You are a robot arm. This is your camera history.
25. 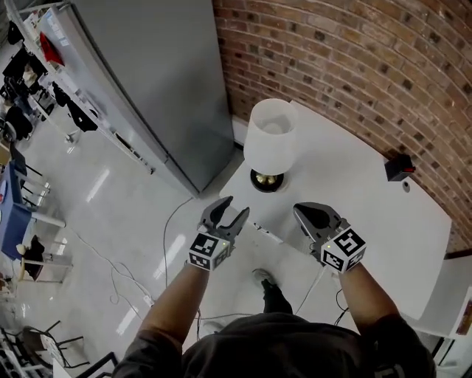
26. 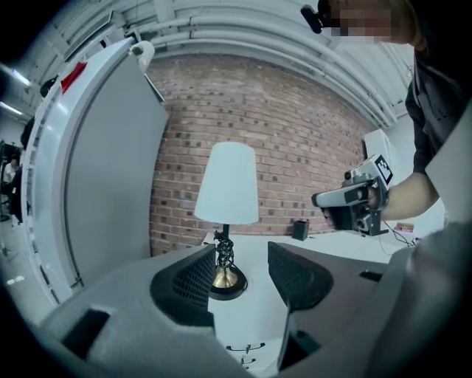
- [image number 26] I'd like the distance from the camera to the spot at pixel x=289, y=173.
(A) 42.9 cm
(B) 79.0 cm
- B
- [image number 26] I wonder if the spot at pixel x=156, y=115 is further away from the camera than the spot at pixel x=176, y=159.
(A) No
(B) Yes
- A
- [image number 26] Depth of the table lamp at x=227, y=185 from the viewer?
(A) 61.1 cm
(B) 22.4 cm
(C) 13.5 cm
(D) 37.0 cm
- B
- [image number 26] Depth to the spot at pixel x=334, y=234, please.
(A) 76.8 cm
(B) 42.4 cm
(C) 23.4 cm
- A
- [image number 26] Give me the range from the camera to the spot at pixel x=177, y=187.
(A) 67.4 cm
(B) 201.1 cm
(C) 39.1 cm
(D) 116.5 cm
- A
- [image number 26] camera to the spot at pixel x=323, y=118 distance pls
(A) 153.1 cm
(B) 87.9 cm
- B
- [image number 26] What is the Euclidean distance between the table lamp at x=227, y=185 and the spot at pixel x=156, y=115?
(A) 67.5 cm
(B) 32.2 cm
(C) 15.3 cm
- A
